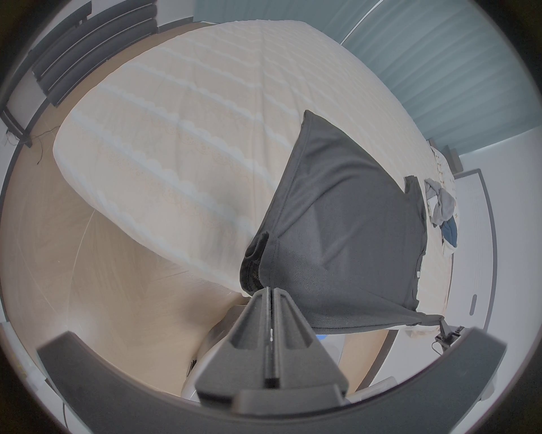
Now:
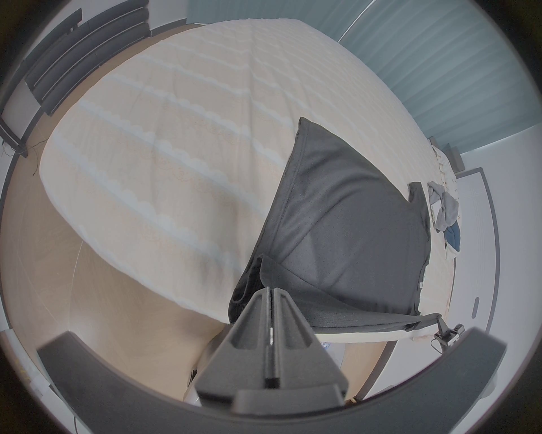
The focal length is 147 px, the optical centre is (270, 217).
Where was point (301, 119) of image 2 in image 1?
[306, 111]
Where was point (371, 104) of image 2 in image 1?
[371, 103]
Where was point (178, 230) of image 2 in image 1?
[198, 194]
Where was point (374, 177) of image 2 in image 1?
[371, 166]
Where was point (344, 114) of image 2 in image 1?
[344, 110]
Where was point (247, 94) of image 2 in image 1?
[259, 88]
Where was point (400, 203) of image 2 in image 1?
[396, 192]
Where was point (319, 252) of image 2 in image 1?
[323, 223]
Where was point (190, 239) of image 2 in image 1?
[209, 203]
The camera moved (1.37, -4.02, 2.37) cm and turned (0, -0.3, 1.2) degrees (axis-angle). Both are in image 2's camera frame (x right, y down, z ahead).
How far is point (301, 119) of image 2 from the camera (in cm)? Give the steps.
Same point in image 1: (306, 111)
Lens distortion: too large to triangulate
Depth: about 23.0 cm
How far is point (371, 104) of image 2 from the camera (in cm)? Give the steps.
Same point in image 1: (371, 103)
Lens distortion: too large to triangulate
Depth: about 38.6 cm
